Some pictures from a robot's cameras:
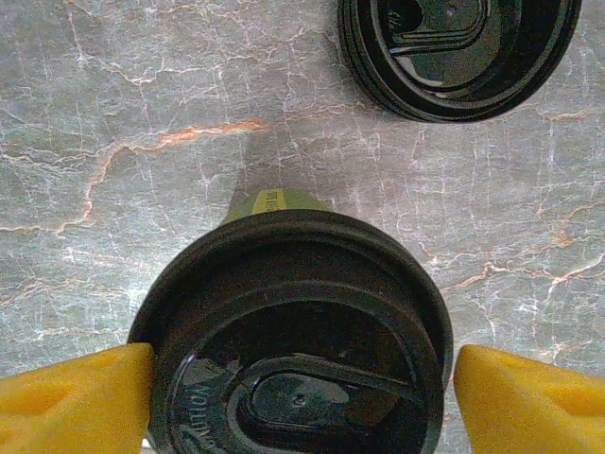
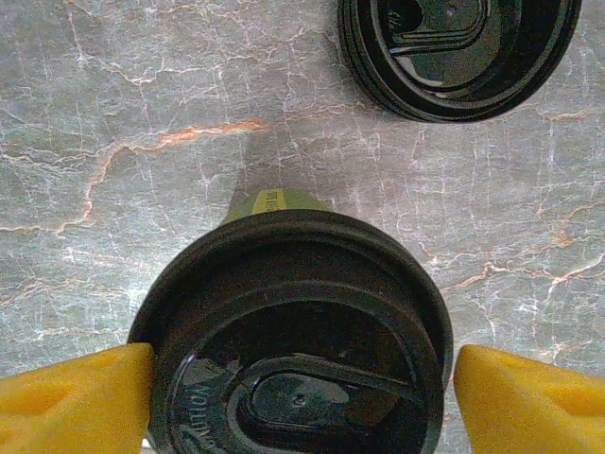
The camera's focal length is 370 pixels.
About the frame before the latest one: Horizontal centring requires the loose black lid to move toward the left.
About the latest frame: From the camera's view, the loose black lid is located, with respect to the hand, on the right.
